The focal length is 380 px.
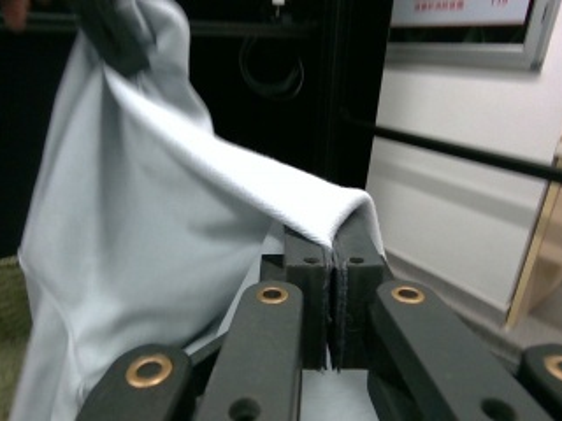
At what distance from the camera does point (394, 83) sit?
1536 millimetres

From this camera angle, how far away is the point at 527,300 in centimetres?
146.2

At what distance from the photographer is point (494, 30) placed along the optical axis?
124.1cm

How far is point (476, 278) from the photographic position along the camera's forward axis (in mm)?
1507

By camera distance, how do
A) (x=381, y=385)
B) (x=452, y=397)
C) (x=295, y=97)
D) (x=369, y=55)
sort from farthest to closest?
1. (x=295, y=97)
2. (x=369, y=55)
3. (x=381, y=385)
4. (x=452, y=397)

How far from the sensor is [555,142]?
3.805ft

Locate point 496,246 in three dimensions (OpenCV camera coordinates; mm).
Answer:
(808, 135, 1417)

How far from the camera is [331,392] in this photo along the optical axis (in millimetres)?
431

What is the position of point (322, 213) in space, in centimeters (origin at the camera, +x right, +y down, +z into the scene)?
(1.1, 0.1, 10.0)

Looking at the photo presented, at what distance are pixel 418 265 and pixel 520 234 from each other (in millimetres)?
466

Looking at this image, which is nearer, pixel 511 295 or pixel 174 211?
pixel 174 211

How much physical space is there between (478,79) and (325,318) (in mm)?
1455

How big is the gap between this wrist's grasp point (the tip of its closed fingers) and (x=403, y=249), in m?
1.75

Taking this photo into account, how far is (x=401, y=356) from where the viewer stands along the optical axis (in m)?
0.06

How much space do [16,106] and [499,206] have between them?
1.54m

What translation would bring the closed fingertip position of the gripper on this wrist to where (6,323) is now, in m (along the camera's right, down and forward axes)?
(-0.351, 0.134, 0.363)

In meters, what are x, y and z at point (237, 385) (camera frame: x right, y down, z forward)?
(-0.006, 0.023, 0.050)

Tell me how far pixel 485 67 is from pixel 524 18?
0.550ft

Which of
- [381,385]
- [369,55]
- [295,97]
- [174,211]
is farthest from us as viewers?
[295,97]

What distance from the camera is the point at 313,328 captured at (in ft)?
0.27

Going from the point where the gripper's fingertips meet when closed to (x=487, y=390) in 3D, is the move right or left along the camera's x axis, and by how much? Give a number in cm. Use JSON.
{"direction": "right", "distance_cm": 1.7}

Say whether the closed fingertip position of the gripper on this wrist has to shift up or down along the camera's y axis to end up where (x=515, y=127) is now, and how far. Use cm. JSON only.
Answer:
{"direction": "up", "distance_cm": 28.0}

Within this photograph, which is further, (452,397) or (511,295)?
(511,295)

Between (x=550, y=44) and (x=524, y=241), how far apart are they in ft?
2.12

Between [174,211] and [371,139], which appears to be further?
[371,139]

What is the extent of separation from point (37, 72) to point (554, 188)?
156.1 centimetres

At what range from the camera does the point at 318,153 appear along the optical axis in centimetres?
158.6
